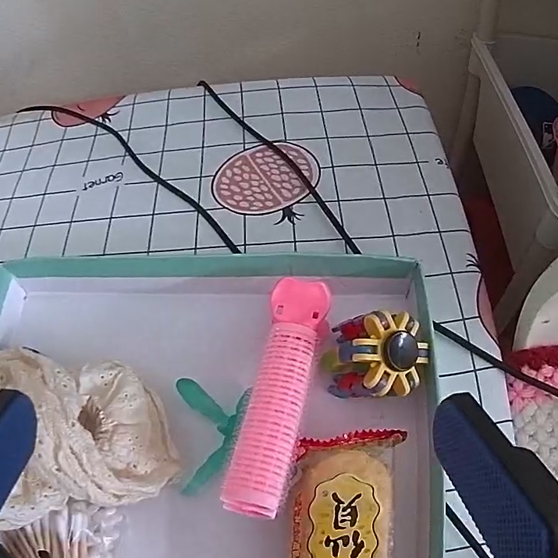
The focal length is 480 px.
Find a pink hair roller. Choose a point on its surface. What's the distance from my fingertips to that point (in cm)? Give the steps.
Where the fingertips would meet: at (234, 385), depth ≈ 12.9 cm
Pink hair roller: at (254, 487), depth ≈ 15.9 cm
Forward = object depth − fingertip depth = 15.9 − 12.9 = 3.0 cm
Right of the fingertips ≈ 0.7 cm
Down from the fingertips ≈ 4.8 cm
Straight-line distance = √(forward² + right² + down²) = √(3.0² + 0.7² + 4.8²) = 5.7 cm
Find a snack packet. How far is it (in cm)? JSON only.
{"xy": [340, 501], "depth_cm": 16.7}
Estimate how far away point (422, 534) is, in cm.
16.4
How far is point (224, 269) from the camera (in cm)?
24.6
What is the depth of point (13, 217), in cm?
32.4
